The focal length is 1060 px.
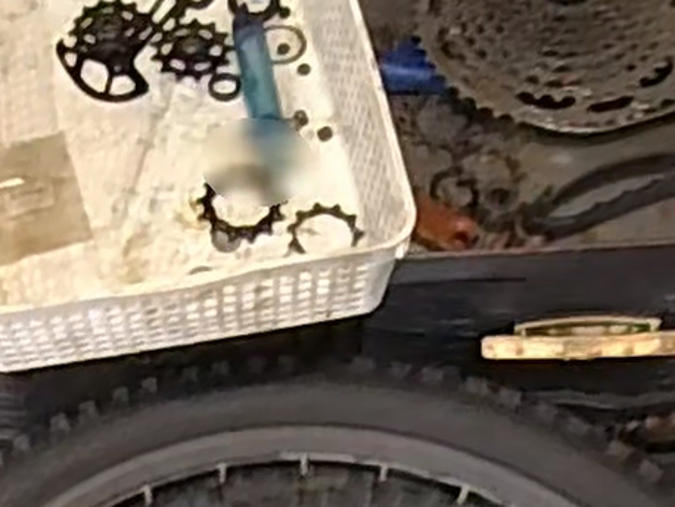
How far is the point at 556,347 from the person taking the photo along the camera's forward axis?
2.395 feet

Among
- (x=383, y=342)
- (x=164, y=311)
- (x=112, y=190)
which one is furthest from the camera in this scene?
(x=383, y=342)

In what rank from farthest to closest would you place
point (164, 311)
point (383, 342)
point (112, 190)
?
point (383, 342) → point (112, 190) → point (164, 311)

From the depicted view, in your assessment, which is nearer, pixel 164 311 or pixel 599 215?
pixel 164 311

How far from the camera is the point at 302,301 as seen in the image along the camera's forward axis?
1.817ft

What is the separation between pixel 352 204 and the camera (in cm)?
62.6

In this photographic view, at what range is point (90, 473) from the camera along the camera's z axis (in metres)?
0.69

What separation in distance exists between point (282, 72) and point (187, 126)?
0.236ft

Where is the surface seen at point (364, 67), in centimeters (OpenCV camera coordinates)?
(1.4, -10.2, 59.3)

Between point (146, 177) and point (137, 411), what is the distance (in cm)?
17.4

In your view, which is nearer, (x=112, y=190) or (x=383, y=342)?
(x=112, y=190)

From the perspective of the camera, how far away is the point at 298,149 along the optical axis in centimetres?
64.7

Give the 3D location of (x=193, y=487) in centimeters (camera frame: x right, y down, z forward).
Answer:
(-10.3, 16.8, 74.8)

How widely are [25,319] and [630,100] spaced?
38.4 centimetres

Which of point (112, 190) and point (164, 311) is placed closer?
point (164, 311)

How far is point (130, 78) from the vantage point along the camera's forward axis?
2.195 ft

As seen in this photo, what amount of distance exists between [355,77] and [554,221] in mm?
148

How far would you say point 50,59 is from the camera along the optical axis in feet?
2.22

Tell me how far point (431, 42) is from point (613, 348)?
23.7 centimetres

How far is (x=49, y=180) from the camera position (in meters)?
0.63

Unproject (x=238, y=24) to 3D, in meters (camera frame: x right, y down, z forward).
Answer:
(-0.065, -0.147, 0.686)

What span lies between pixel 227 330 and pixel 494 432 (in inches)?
8.83

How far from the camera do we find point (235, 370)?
72.2 cm
